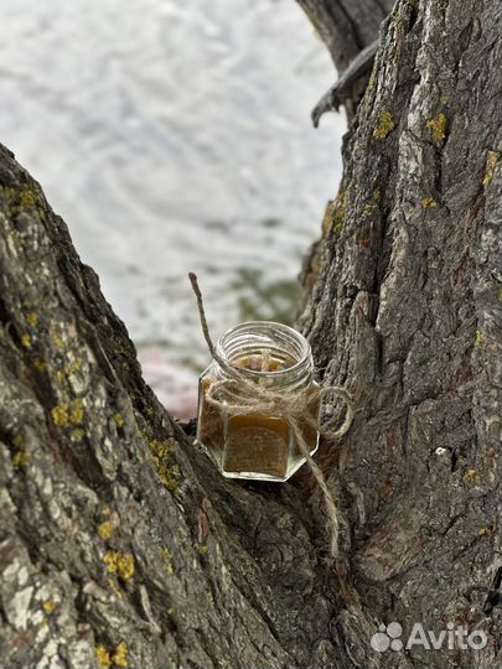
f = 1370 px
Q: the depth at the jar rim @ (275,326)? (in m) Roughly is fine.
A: 0.61 m
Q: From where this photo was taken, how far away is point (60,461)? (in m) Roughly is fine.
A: 0.49 m
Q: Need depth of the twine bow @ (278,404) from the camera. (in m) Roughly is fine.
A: 0.57 m
